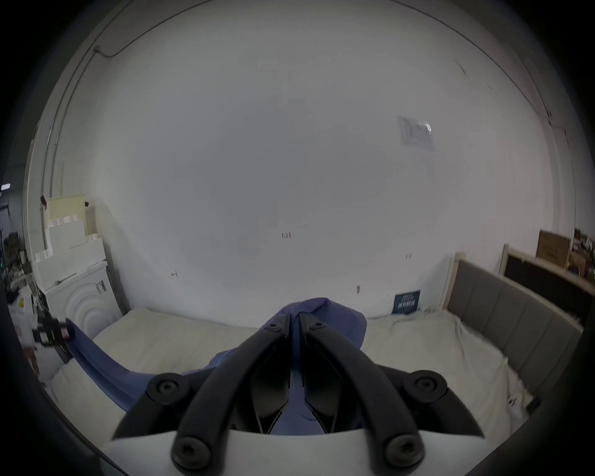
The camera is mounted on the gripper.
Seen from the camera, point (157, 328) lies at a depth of 67.9 cm.
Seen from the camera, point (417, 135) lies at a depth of 66.5 cm.
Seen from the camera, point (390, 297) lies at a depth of 83.3 cm.
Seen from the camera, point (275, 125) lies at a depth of 67.4 cm.
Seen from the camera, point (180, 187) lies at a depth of 72.7 cm.
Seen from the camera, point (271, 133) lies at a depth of 68.2 cm.
